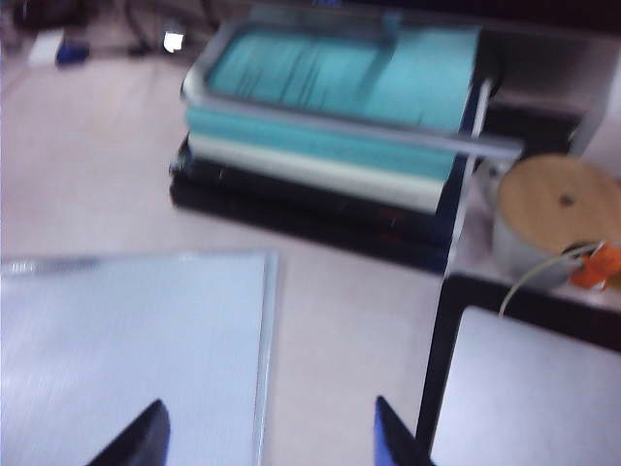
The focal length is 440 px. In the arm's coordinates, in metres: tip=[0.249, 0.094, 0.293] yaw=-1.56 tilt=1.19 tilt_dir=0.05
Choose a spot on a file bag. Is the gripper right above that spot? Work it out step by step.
File bag: at (127, 340)
Where the gripper would land: below the image
Gap right in the image ≈ -0.184 m
Gap up in the image ≈ 0.127 m
Image right, in the arm's axes = (cos(yaw), sin(yaw)) = (cos(-1.56), sin(-1.56)) = (0.011, -1.000)
Image up, in the arm's axes = (-sin(yaw), cos(yaw)) = (1.000, 0.011)
Move = gap right · image right + gap up · image up = -0.184 · (0.011, -1.000) + 0.127 · (1.000, 0.011) = (0.125, 0.185) m
New position = tip + move = (0.249, 0.094) + (0.125, 0.185) = (0.374, 0.279) m
Length of the move = √(0.125² + 0.185²) = 0.223 m
Lined up (within 0.02 m)? 0.223 ≥ 0.02, so no
